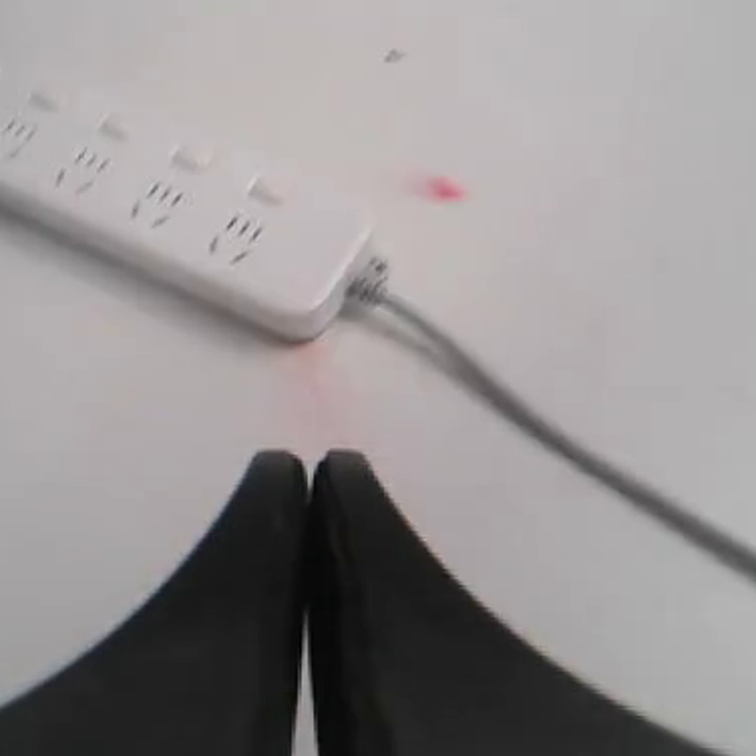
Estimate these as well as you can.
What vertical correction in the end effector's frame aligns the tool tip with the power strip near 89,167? Down 0.033 m
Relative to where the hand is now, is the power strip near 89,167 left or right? Left
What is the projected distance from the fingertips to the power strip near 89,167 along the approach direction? 0.355 m
